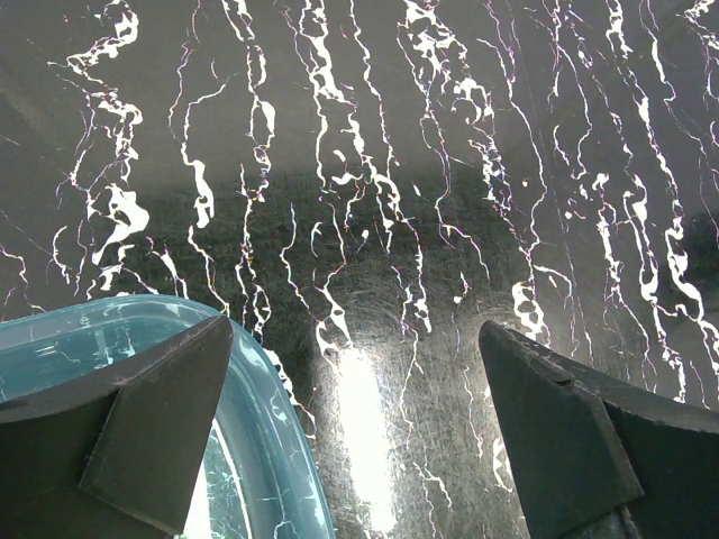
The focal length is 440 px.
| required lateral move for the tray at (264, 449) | left |
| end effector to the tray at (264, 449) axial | 1.9cm |
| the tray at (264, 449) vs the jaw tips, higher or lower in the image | lower |
